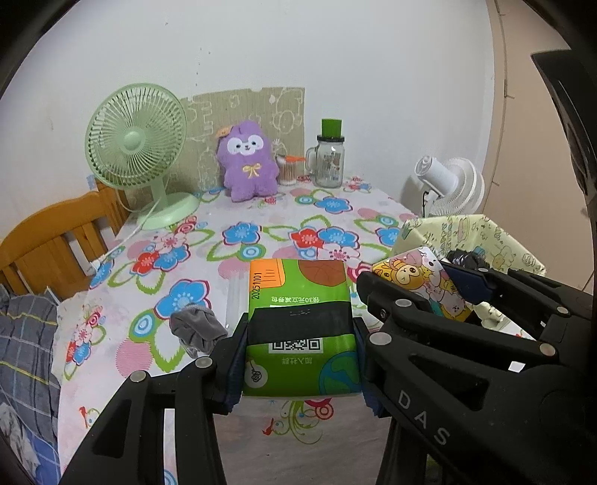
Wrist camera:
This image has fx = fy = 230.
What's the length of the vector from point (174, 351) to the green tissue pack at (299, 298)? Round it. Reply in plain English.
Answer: ~20 centimeters
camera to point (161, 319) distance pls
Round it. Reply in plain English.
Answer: Close to 26 centimeters.
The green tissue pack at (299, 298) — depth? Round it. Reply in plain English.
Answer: Looks like 11 centimeters.
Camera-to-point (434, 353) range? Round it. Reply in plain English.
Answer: Approximately 6 centimeters.
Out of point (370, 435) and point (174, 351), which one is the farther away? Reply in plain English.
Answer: Point (174, 351) sits farther back.
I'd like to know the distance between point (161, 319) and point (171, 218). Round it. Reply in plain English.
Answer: Roughly 28 centimeters in a straight line.
